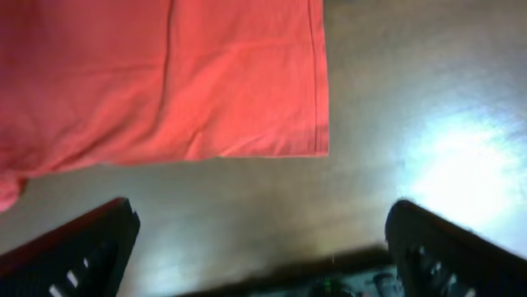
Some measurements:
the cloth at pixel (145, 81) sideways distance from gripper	Left 0.15 m.
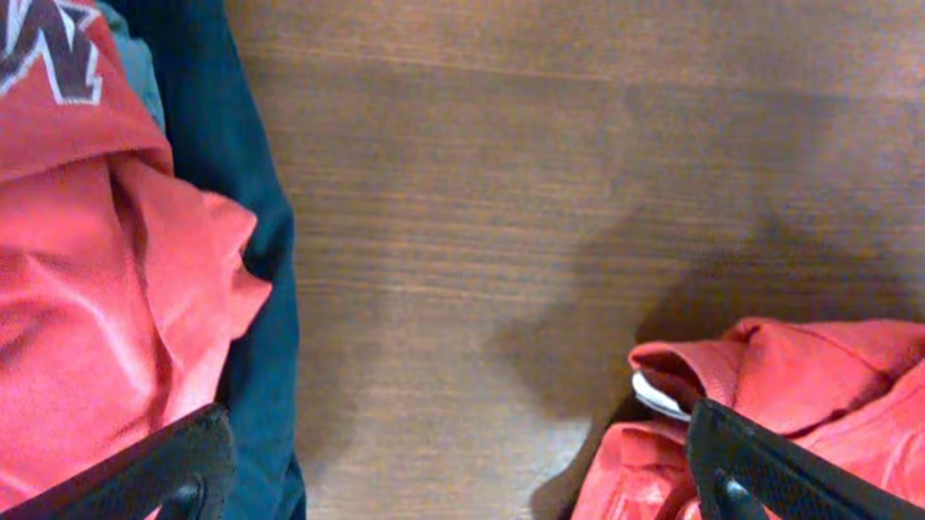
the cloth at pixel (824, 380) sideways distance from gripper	Right 0.14 m.
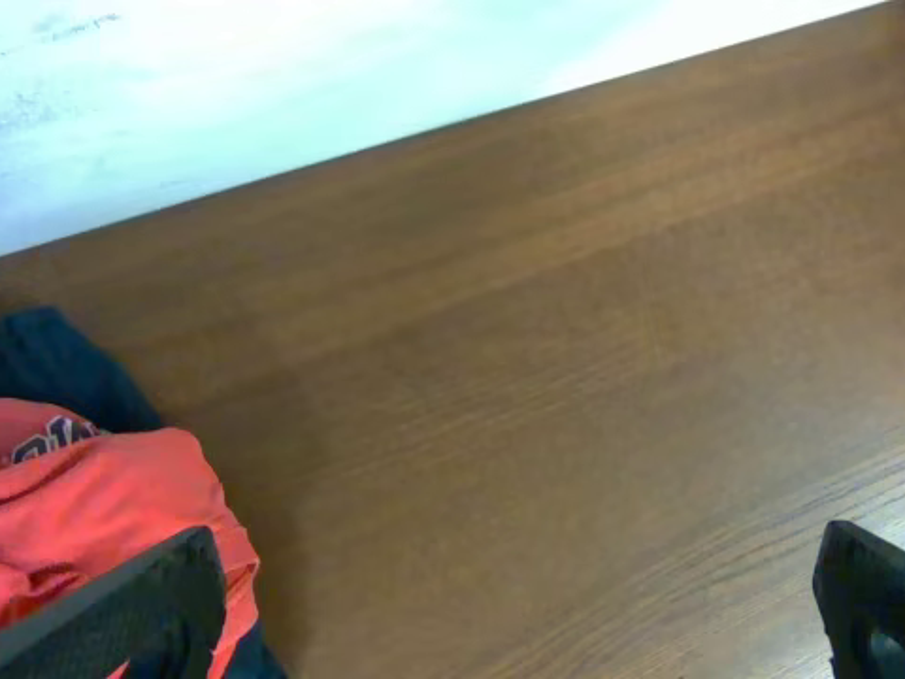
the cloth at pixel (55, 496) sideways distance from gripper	Left 0.22 m.
